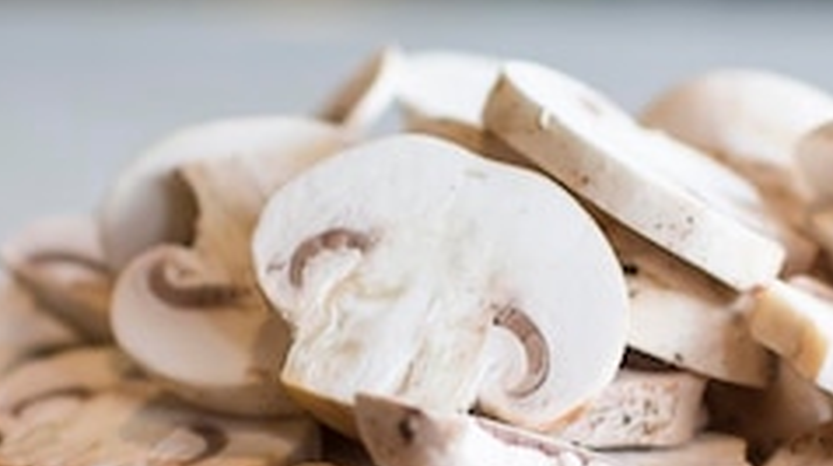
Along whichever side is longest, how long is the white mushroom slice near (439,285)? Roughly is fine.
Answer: About 5 centimeters.
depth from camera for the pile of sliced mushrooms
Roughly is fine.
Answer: About 50 centimeters.
